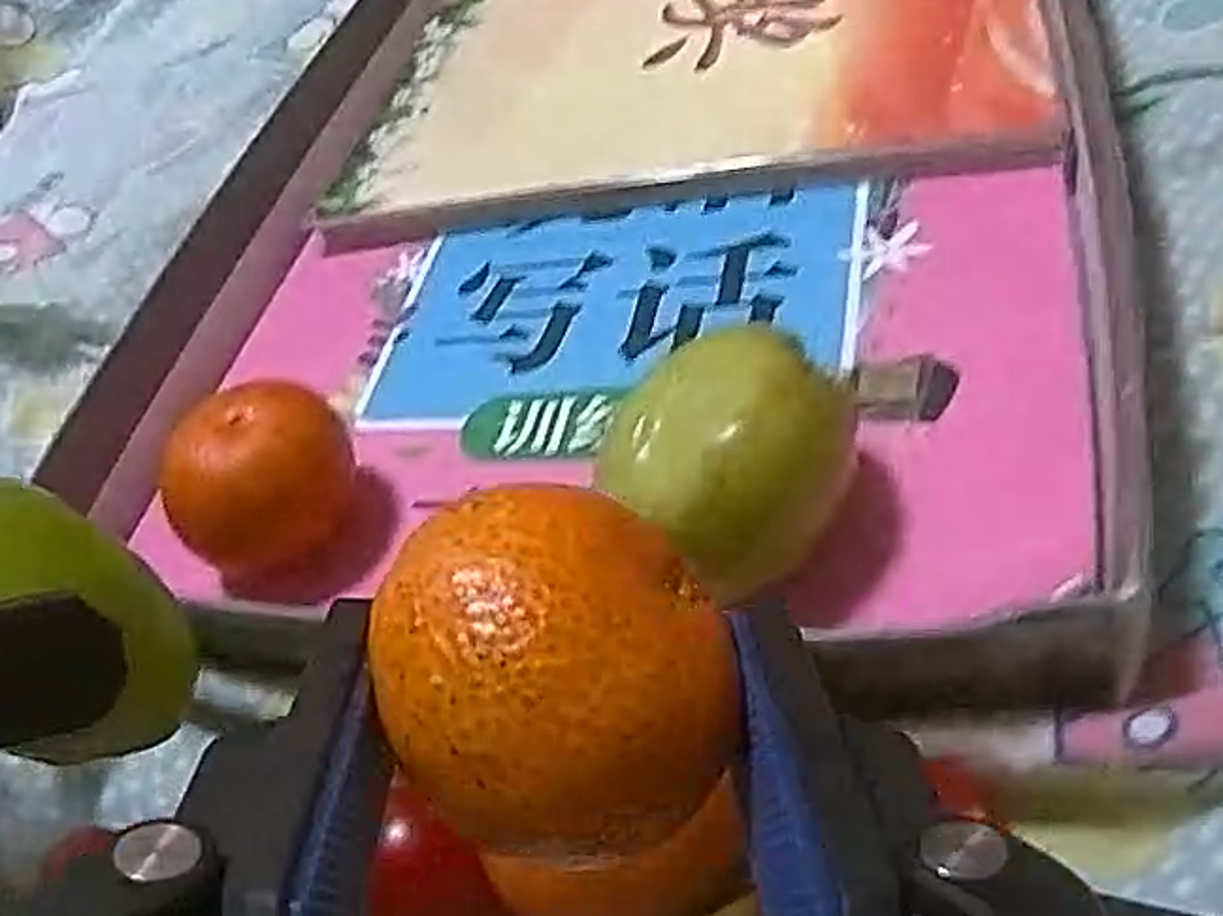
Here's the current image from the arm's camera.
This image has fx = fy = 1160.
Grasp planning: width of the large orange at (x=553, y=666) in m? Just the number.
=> 0.033
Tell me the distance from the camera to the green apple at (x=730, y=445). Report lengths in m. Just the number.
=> 0.178
